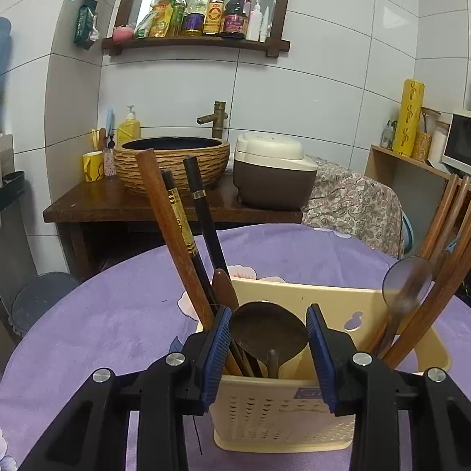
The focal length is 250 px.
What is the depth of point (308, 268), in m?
0.433
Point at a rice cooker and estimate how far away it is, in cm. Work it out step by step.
Position in the image: (274, 175)
Opposite edges: (234, 166), (315, 179)
Apparent size = sqrt((315 - 234)^2 + (179 - 166)^2) = 82 px
Real size ≈ 21.8 cm
Depth = focal length * real size / apparent size = 250 * 21.8 / 82 = 66.5 cm
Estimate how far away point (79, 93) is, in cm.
59.5
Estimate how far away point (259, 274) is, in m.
0.411
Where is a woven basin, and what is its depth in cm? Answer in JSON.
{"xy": [212, 152], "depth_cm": 65.4}
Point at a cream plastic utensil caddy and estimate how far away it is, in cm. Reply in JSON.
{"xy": [255, 414], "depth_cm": 12.0}
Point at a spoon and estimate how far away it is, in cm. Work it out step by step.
Position in the image: (272, 334)
Opposite edges: (241, 305), (293, 357)
Apparent size = sqrt((293 - 241)^2 + (357 - 305)^2) = 74 px
Real size ≈ 3.6 cm
Depth = focal length * real size / apparent size = 250 * 3.6 / 74 = 12.2 cm
